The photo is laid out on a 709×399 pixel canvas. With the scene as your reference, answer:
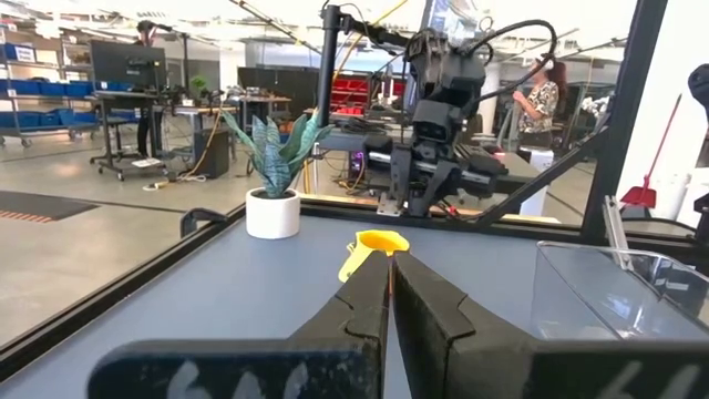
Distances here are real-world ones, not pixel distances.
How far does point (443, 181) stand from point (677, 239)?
63.0cm

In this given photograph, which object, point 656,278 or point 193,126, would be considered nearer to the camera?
point 656,278

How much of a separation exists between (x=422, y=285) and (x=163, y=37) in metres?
5.664

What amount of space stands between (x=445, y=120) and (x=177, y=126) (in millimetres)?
5398

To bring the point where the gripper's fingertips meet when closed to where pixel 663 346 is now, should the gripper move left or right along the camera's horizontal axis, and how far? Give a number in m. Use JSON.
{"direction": "right", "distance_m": 0.020}

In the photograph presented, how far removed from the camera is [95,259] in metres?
2.302

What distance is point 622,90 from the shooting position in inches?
26.04

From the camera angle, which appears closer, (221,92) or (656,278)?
(656,278)

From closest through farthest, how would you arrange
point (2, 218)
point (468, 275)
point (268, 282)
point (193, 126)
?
point (268, 282)
point (468, 275)
point (2, 218)
point (193, 126)

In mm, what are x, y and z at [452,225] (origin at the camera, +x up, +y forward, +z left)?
(-48, 762, -202)

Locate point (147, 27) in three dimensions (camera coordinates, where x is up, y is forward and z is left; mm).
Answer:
(2254, 4545, 2686)

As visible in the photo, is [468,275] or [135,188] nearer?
[468,275]

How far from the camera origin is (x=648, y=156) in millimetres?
3660

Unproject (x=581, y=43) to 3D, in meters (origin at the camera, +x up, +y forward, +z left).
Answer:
(1.788, 3.983, -2.508)

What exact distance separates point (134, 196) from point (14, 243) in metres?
1.169

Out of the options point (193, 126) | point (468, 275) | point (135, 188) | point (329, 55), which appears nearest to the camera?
point (468, 275)

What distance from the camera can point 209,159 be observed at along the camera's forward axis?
175.80 inches

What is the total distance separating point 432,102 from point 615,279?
32.9cm

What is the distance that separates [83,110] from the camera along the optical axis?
440.1 cm

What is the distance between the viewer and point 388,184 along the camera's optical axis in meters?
0.540

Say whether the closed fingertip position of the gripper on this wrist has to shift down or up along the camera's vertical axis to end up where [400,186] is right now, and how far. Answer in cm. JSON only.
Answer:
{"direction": "up", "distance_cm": 4.2}

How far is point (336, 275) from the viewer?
1.741ft

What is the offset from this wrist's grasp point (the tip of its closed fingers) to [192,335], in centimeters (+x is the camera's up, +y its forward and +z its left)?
(-12.1, 26.7, 18.5)

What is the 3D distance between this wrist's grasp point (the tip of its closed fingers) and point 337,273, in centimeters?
43.9

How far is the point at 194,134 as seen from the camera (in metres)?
4.491

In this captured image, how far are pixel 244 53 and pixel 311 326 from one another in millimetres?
5343

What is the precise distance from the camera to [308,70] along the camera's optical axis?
471.0cm
